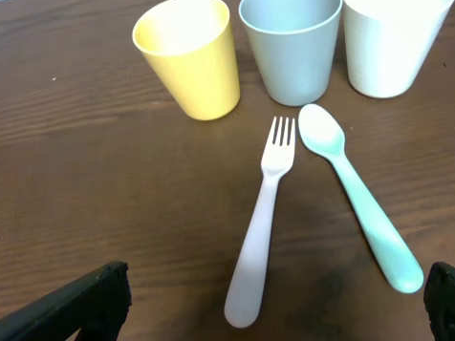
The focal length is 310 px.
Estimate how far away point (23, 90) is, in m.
0.355
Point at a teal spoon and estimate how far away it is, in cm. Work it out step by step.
Location: (322, 135)
Edge pixels: (304, 106), (416, 289)
Apparent span = √((416 − 304)² + (289 − 106)²) = 215 px
Physical span ≈ 16.5 cm
Depth = focal length × physical span ÷ apparent span = 310 × 16.5 ÷ 215 = 23.8 cm
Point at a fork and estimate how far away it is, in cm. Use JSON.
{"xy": [244, 298], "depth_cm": 19.5}
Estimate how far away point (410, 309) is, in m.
0.183
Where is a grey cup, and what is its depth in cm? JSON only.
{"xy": [291, 22], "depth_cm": 27.4}
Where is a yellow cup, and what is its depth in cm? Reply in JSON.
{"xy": [182, 33], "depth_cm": 26.7}
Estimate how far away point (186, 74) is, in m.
0.234
